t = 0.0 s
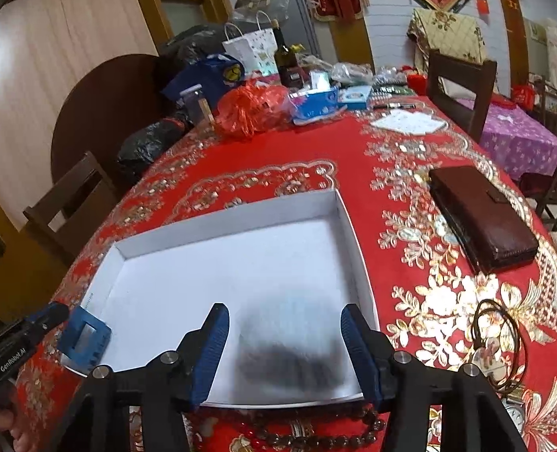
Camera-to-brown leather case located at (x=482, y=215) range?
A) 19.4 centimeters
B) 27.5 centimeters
A) 19.4 centimeters
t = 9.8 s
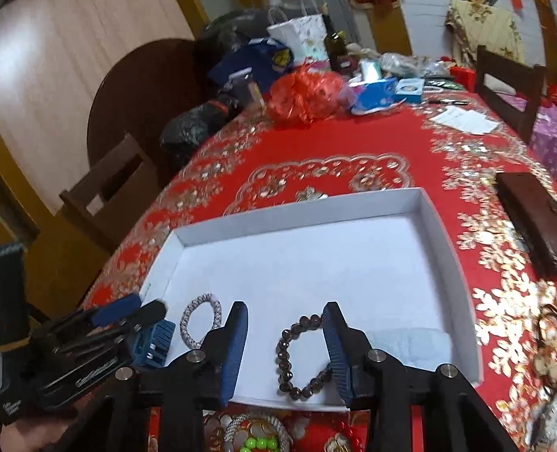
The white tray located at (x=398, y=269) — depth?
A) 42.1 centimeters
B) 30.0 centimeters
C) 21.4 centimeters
C) 21.4 centimeters
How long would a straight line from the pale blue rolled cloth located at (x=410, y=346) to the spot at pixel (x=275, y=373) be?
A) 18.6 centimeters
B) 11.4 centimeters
B) 11.4 centimeters
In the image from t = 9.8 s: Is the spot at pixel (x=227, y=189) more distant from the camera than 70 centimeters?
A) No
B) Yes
A) No
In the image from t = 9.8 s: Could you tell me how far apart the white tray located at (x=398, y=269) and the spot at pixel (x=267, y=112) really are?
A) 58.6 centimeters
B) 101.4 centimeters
A) 58.6 centimeters
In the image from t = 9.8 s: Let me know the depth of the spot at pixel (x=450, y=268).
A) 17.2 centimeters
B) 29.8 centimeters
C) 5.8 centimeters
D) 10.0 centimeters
A) 17.2 centimeters
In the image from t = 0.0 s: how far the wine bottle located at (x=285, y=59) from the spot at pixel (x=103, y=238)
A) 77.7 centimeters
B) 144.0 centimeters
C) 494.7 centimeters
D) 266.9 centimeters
A) 77.7 centimeters
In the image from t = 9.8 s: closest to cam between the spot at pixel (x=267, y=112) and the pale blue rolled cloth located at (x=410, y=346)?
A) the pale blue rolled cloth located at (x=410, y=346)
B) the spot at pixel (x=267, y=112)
A) the pale blue rolled cloth located at (x=410, y=346)
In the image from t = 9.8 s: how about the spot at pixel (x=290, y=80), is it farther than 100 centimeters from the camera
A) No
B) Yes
A) No
